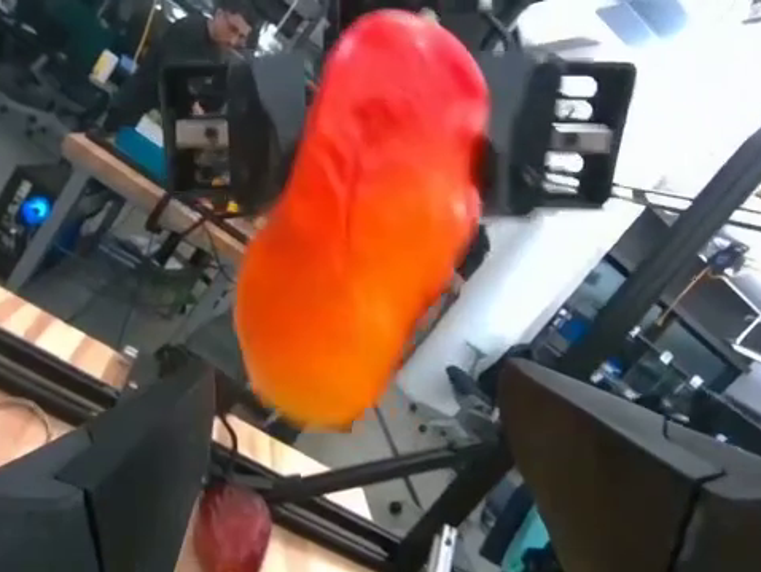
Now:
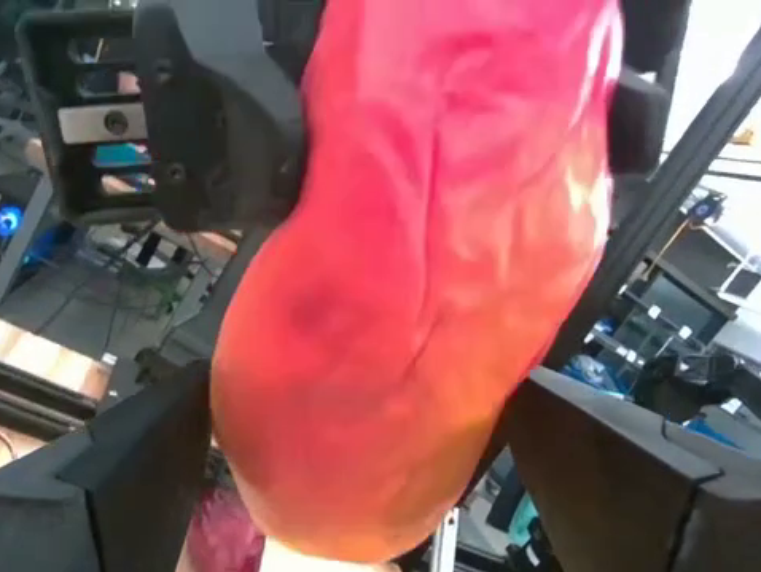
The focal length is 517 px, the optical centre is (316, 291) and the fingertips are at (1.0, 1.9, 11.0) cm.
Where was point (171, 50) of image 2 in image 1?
[247, 91]
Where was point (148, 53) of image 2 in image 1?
[235, 92]
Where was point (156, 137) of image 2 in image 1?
[235, 147]
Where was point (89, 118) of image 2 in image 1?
[195, 129]
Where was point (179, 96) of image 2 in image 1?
[249, 121]
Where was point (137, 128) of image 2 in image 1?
[223, 139]
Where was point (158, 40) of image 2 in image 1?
[241, 84]
